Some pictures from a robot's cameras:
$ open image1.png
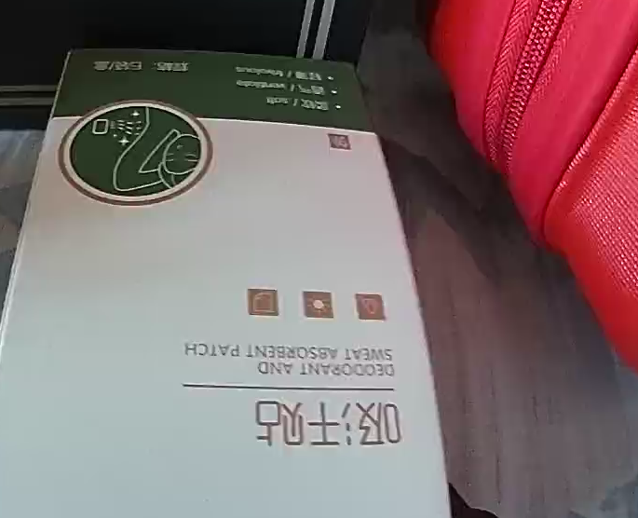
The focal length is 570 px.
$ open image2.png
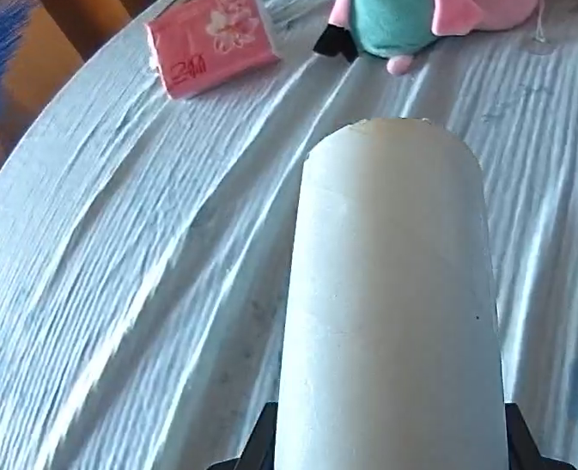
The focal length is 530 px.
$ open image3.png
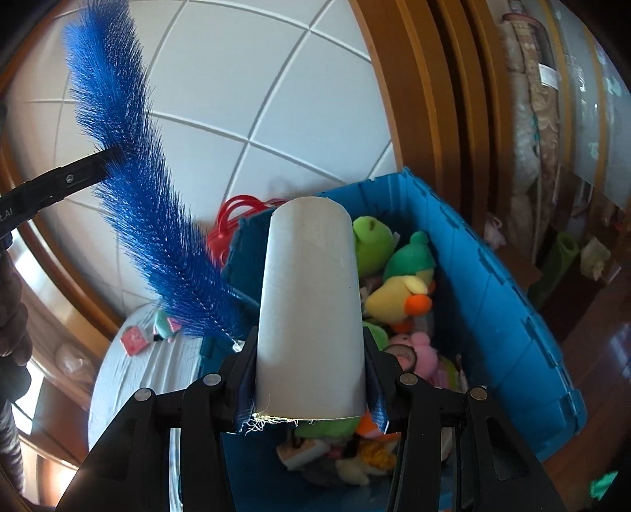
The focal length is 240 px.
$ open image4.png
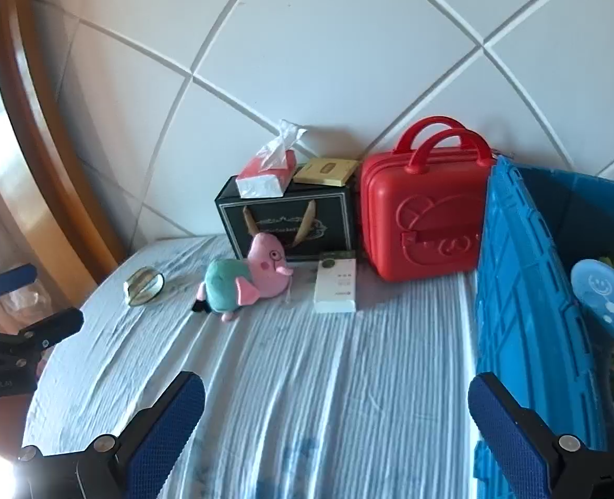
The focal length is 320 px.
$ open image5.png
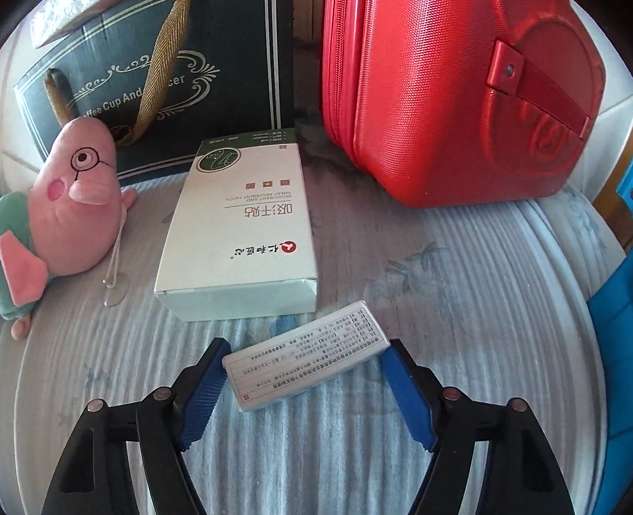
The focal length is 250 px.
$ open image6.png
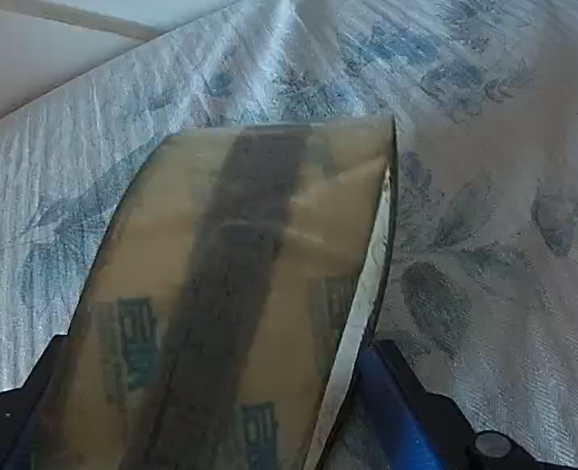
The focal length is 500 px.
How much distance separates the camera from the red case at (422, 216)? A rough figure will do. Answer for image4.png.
Roughly 50 centimeters.
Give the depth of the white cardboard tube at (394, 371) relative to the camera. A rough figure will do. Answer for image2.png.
Roughly 9 centimeters.
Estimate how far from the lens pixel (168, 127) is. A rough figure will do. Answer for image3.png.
Roughly 58 centimeters.
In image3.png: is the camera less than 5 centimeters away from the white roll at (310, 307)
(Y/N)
N.
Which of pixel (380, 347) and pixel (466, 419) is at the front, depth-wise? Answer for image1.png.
Pixel (380, 347).
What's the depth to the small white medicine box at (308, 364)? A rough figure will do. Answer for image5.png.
Roughly 10 centimeters.
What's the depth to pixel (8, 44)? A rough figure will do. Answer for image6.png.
Roughly 24 centimeters.
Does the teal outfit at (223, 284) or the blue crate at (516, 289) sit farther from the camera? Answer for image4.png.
The teal outfit.
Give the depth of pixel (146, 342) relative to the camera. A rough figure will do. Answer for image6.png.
Roughly 8 centimeters.
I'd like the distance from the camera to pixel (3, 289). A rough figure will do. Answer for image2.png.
Roughly 52 centimeters.
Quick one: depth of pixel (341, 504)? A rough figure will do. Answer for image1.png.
Roughly 8 centimeters.
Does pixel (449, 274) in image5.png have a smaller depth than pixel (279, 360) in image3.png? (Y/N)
N.
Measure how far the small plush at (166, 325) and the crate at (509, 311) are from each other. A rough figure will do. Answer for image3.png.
Roughly 93 centimeters.
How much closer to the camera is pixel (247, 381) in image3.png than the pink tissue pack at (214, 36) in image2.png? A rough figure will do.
41 centimeters.
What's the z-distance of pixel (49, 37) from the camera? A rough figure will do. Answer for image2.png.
Roughly 83 centimeters.
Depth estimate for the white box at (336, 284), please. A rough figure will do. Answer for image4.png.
Roughly 60 centimeters.
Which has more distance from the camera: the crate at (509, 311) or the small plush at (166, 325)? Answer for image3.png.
The small plush.
